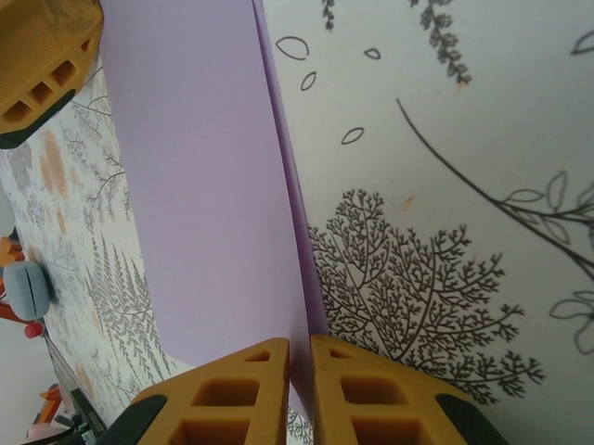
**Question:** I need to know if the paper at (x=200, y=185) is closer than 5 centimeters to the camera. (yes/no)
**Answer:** no

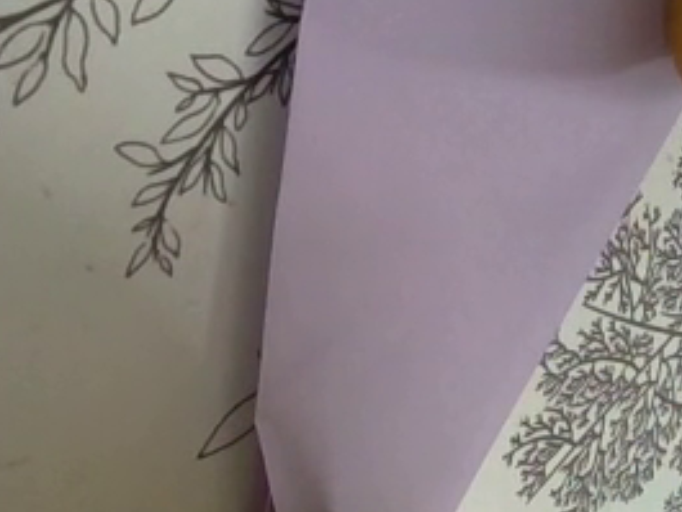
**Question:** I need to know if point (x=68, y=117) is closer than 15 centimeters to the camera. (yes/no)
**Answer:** yes

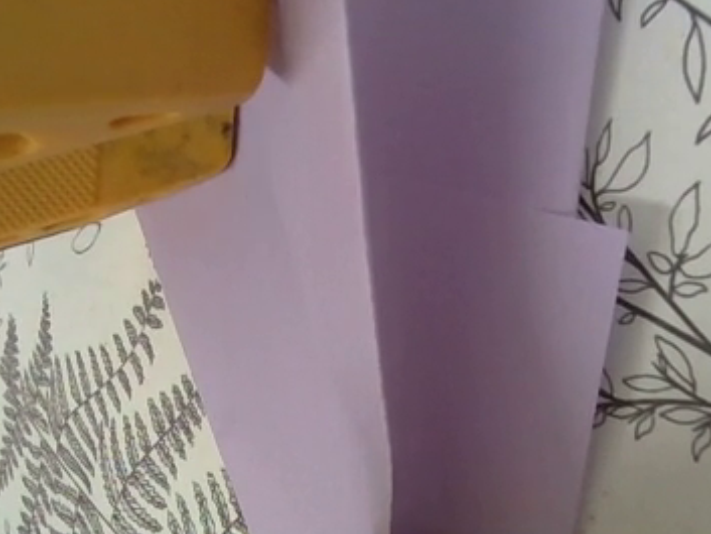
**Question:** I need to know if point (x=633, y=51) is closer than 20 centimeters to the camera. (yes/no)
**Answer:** yes

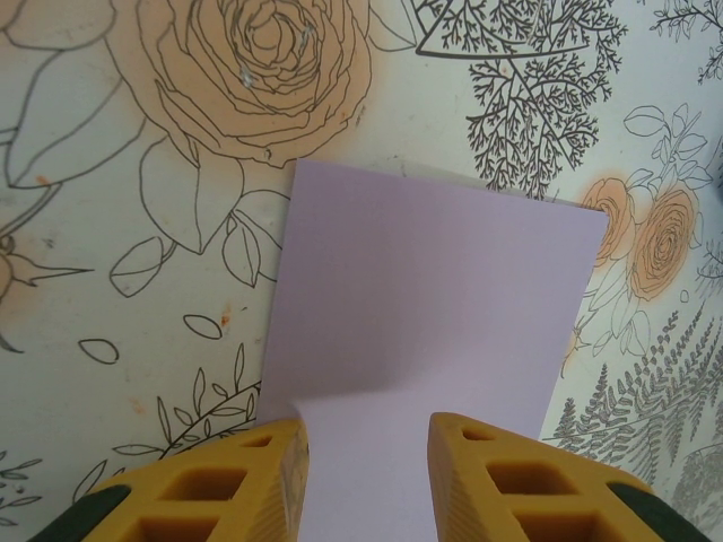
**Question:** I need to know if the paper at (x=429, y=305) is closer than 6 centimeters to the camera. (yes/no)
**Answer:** no

